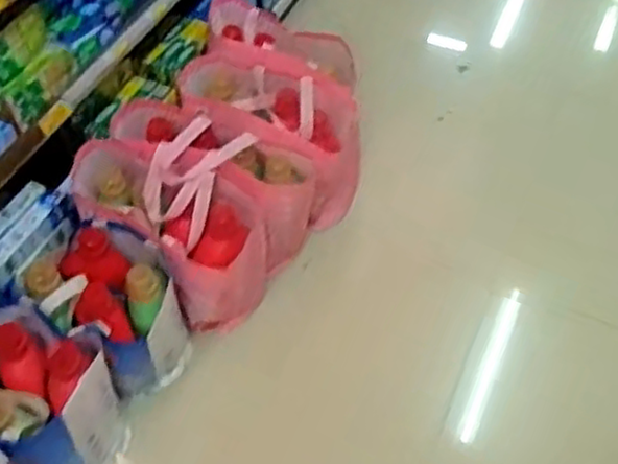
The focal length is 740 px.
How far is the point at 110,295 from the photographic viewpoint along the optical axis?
1.528 m

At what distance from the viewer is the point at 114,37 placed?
5.779 feet

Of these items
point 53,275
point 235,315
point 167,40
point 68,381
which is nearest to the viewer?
point 68,381

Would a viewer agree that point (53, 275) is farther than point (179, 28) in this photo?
No

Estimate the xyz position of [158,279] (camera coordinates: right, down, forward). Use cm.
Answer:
(-30.7, 9.7, 150.8)

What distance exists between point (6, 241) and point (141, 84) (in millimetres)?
608

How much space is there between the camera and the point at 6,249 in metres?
1.587

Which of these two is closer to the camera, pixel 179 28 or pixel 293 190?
pixel 293 190

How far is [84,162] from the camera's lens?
169.6cm

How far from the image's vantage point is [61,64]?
63.88 inches

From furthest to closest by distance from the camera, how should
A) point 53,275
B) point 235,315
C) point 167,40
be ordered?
point 167,40
point 235,315
point 53,275

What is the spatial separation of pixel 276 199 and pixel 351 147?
0.312 m

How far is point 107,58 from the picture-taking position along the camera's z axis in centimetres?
175.5

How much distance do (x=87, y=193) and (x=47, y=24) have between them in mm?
378

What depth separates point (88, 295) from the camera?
5.054 ft

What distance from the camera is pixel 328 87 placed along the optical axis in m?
1.896

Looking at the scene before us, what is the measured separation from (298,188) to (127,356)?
1.700 ft

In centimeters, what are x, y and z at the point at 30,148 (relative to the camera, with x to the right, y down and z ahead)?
(-58.2, -17.4, 155.7)

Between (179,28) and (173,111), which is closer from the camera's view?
(173,111)

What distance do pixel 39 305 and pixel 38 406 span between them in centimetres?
21.1

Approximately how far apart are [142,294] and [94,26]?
0.653 m

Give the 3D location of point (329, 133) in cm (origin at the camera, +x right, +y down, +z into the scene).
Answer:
(4.9, -24.0, 179.6)

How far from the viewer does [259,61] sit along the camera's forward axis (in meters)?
1.957
